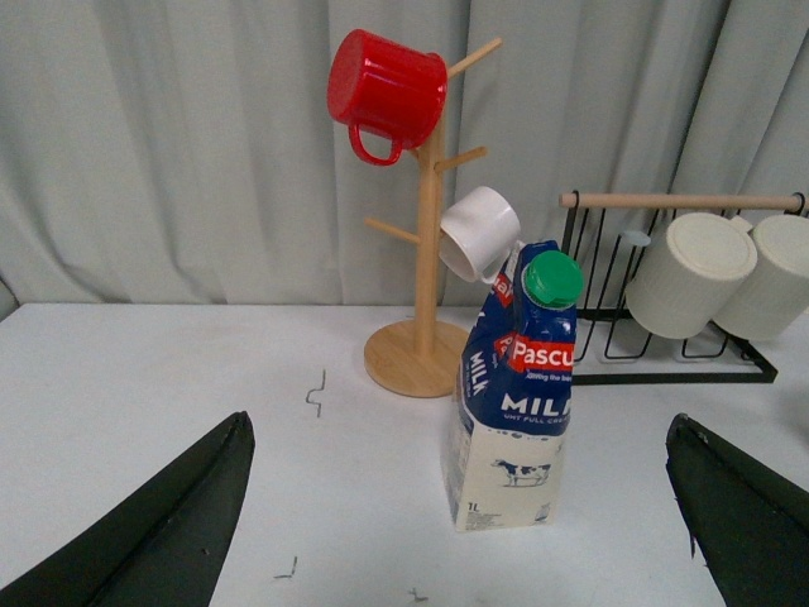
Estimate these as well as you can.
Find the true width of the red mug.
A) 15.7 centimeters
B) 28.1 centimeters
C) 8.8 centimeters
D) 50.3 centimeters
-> C
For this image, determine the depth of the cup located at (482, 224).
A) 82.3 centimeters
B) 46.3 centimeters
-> B
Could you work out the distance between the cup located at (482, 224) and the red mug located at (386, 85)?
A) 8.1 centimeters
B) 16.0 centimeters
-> B
